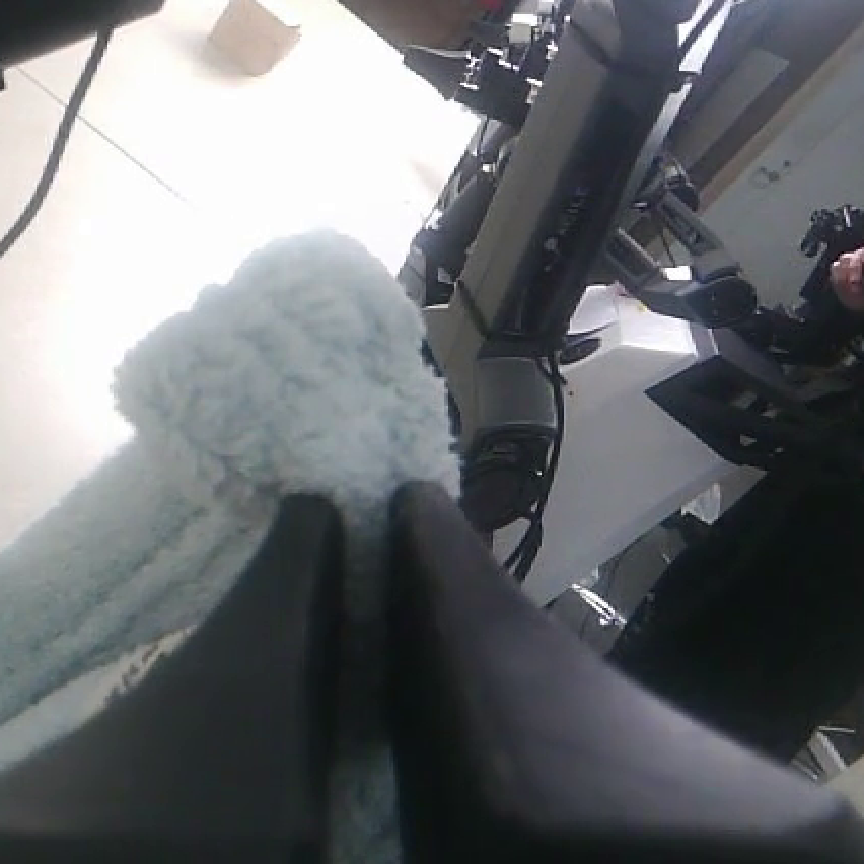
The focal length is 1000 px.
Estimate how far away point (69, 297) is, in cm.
64.7
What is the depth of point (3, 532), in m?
0.470
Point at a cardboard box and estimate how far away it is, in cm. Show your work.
Location: (250, 27)
Endpoints: (219, 16), (283, 58)
Span in the image = √((283 - 219)² + (58 - 16)²) = 77 px
True span ≈ 9.6 cm
Depth = focal length × true span / span in the image = 1000 × 9.6 / 77 = 124.7 cm
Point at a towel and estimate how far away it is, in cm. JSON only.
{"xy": [297, 351], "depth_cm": 12.0}
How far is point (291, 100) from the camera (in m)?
1.290
